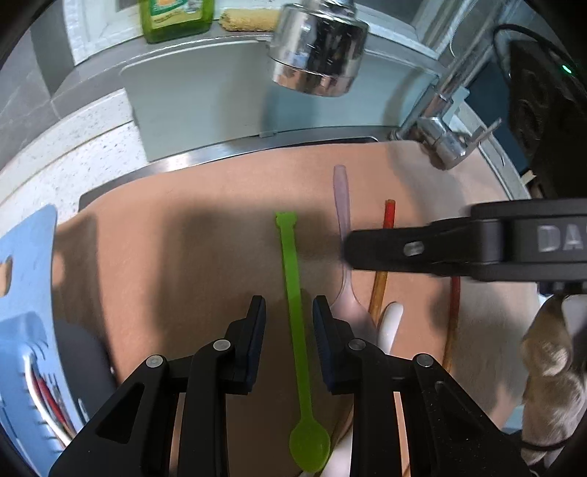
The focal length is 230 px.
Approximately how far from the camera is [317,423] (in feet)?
0.363

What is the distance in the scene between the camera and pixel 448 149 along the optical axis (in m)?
0.192

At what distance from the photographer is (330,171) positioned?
0.177 meters

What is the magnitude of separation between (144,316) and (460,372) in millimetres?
258

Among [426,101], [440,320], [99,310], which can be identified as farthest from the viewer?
[426,101]

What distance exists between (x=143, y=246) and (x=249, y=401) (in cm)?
12.5

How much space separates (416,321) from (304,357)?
0.090 meters

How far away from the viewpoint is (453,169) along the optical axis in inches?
8.72

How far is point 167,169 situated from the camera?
192 millimetres

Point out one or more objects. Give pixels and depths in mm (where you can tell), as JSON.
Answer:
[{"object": "white spoon", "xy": [390, 323], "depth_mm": 133}, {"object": "green soap bottle", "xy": [176, 18]}, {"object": "tan mat", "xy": [183, 239], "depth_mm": 143}, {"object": "pale translucent spoon", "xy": [342, 205], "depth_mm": 168}, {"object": "green spoon", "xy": [293, 278], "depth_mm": 140}, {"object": "sponge", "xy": [249, 18]}]

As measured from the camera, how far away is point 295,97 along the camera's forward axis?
192 millimetres

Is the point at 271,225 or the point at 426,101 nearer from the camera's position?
the point at 271,225

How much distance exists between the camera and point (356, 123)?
0.825 feet

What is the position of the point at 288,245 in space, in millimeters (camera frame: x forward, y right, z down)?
(147, -1, 1)

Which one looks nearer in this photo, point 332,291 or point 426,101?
point 332,291

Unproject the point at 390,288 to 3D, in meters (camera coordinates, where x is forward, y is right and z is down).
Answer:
(0.149, 0.072, 0.032)

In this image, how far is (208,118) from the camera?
0.579ft

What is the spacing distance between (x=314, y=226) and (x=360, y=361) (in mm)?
104
